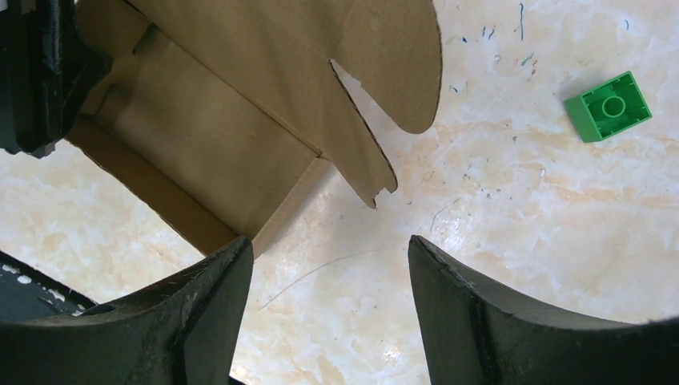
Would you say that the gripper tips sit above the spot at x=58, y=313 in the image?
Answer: yes
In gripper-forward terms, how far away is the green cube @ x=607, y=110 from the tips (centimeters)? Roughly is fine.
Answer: approximately 10 cm
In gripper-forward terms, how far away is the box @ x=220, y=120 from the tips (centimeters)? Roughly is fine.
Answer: approximately 13 cm
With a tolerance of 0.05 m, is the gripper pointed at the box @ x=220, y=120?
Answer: no
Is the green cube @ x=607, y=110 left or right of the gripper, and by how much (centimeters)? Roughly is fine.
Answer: right: 17 cm
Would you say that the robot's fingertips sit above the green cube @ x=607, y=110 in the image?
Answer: no
